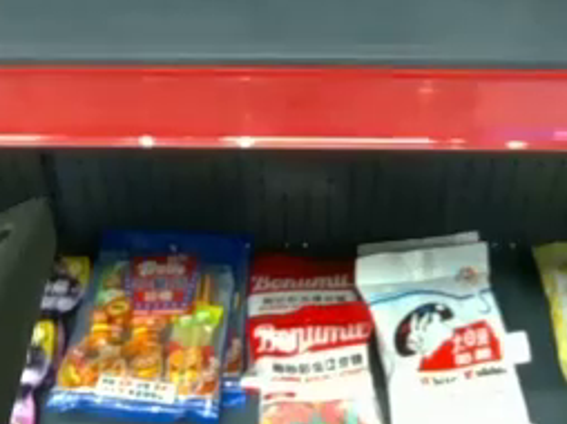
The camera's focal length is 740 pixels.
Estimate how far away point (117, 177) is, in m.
0.78
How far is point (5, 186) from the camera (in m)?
0.82
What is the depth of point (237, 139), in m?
0.37
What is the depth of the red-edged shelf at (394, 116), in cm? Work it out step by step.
Real span ≈ 3.8 cm
Opposite edges: (394, 149), (395, 71)
Apparent span = √((395 - 394)² + (149 - 71)²) = 78 px
Distance = focal length × real span / apparent span = 740 × 3.8 / 78 = 36.1 cm
